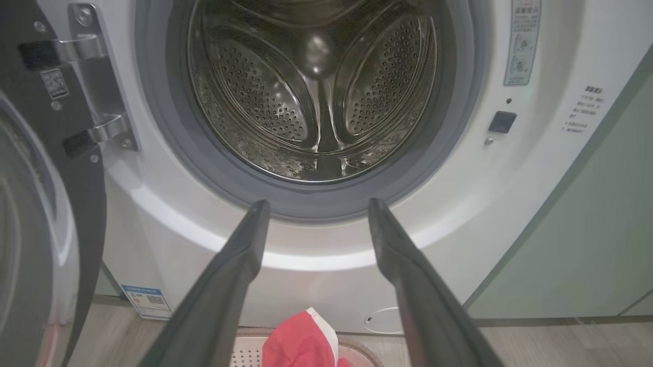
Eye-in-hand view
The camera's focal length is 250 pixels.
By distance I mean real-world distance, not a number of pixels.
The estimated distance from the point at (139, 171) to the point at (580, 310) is 882 mm.
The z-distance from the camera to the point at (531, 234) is 371 mm.
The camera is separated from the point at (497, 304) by 489 mm.
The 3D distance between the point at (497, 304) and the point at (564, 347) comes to 308 mm.
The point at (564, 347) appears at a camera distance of 581 mm.
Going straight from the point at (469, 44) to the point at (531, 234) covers 308 mm.
